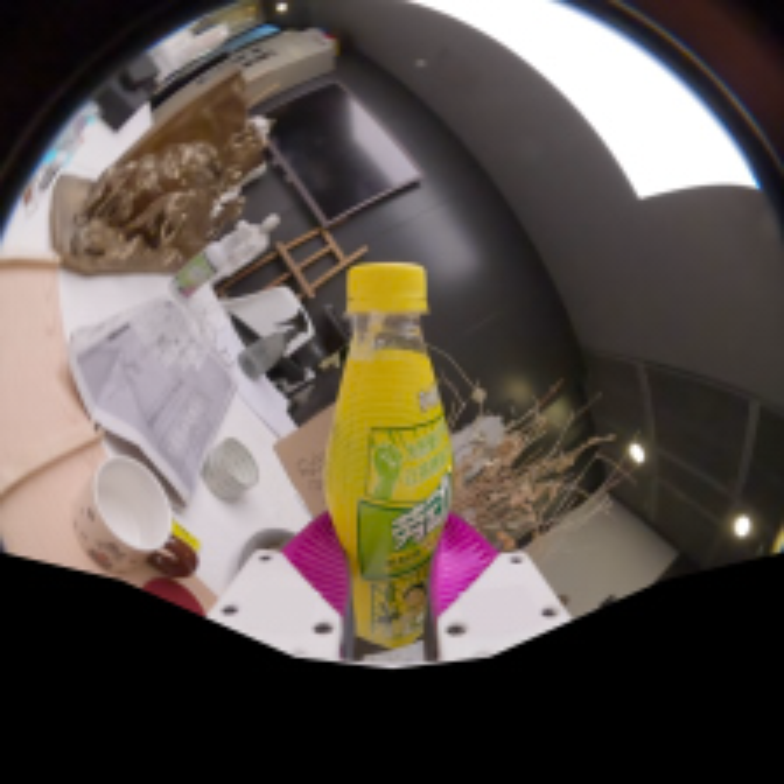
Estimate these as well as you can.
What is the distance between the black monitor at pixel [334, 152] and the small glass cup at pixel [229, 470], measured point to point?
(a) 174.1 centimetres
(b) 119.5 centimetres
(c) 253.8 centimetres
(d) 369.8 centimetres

c

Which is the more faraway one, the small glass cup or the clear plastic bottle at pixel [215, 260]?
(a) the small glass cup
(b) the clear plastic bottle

b

